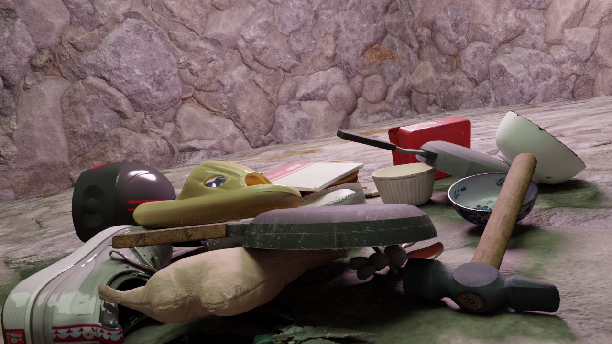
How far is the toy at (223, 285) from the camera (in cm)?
50.1
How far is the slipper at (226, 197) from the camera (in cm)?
60.9
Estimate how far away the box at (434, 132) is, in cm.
97.6
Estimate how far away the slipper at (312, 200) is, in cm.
65.4
